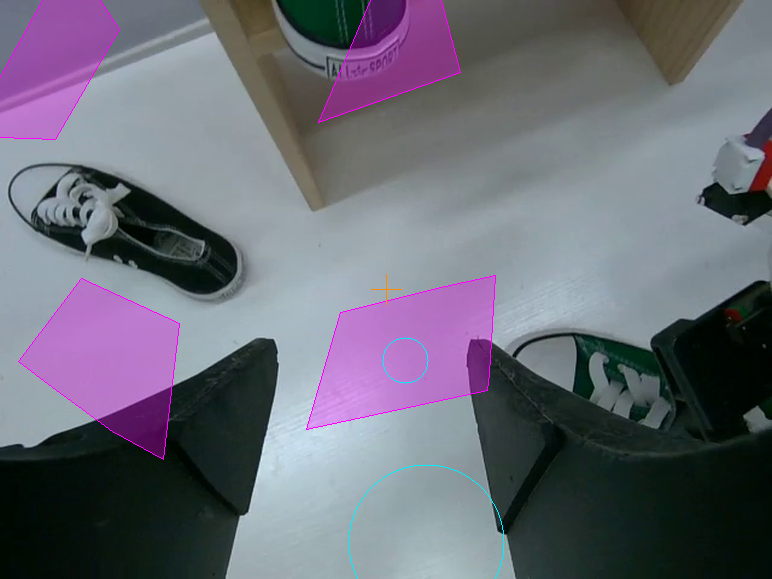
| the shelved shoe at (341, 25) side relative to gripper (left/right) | left |
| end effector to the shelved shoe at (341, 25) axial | 6.0 inches |
